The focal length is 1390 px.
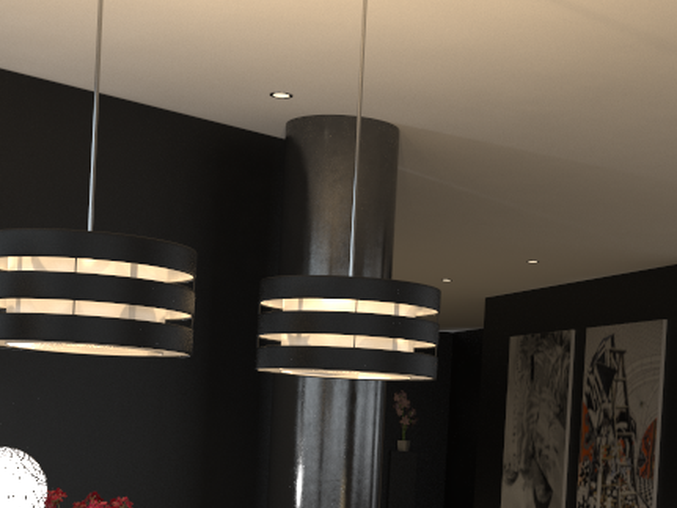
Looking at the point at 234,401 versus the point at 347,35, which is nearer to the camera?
the point at 347,35

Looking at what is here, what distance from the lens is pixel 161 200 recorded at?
6663 millimetres

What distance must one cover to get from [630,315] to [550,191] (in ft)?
11.5

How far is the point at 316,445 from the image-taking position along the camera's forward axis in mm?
6442

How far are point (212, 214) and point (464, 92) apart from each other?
146 cm

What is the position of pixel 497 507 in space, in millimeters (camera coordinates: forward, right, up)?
(13200, 1536, -2425)

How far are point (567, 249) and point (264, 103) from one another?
449cm

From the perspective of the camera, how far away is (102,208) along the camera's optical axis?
6436 millimetres

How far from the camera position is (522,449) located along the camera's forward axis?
504 inches

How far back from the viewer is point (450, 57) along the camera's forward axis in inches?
221

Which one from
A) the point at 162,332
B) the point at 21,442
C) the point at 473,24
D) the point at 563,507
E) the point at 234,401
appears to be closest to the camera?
the point at 162,332

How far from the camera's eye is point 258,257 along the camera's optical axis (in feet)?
23.1

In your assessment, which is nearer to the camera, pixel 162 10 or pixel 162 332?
pixel 162 332

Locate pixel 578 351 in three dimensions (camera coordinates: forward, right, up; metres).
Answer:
(12.11, 2.10, -0.85)

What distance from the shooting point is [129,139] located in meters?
6.57

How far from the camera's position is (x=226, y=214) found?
693 centimetres

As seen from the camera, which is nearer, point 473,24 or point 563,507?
point 473,24

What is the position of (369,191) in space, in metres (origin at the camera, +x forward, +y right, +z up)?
(6.64, 0.15, 0.29)

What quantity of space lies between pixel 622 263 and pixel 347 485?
519 cm

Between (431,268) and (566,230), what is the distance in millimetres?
2486

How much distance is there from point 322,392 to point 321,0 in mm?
2099

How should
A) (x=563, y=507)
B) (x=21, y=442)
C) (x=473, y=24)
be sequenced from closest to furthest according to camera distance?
(x=473, y=24), (x=21, y=442), (x=563, y=507)

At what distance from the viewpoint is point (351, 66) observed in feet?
19.1
